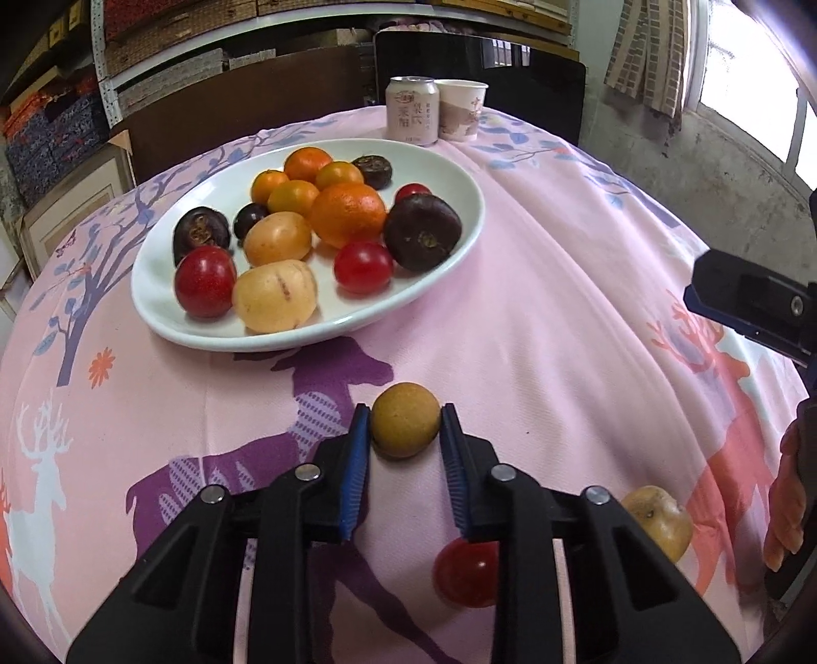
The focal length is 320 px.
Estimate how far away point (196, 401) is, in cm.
13.7
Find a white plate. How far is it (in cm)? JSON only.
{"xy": [317, 332], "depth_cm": 12.0}
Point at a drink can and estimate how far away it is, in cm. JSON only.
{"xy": [412, 110], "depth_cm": 29.6}
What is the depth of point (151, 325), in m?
0.122
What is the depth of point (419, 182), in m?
0.241
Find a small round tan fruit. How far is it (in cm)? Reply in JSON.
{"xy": [405, 420], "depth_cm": 11.2}
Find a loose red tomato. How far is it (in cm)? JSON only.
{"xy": [467, 572], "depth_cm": 7.8}
